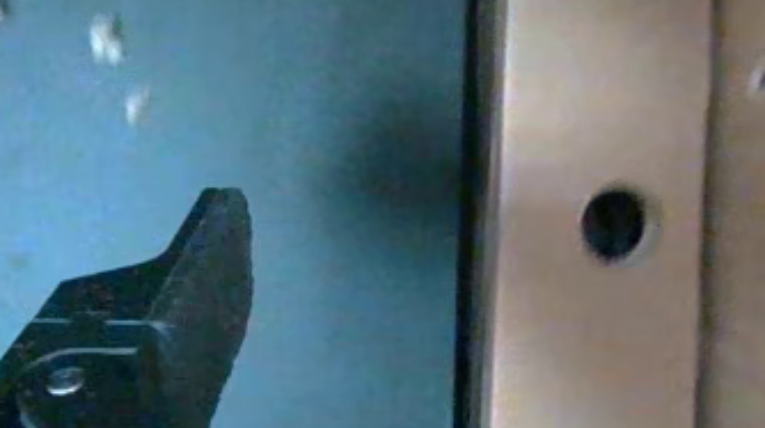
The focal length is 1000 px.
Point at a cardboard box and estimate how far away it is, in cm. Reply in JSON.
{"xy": [587, 216], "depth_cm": 21.7}
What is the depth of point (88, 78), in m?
0.23
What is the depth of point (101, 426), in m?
0.10
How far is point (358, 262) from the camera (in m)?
0.24
